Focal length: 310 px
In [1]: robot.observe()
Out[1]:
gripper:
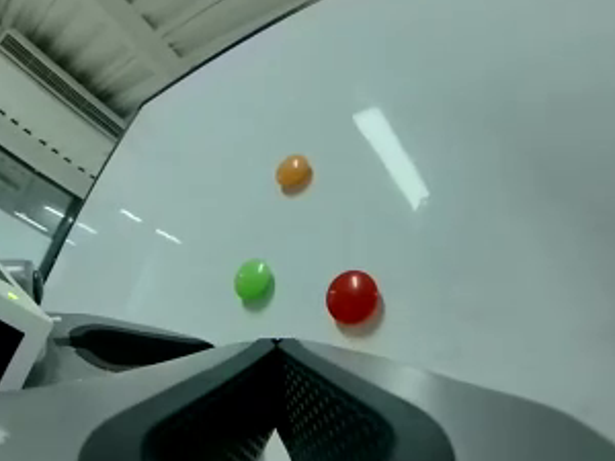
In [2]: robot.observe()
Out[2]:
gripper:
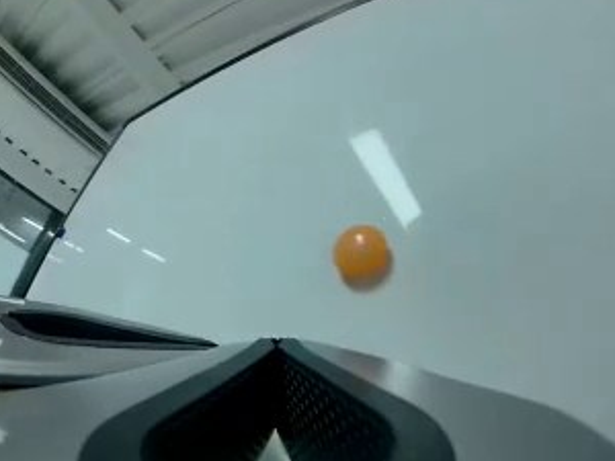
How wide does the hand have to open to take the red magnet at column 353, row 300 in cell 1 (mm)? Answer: about 28 millimetres
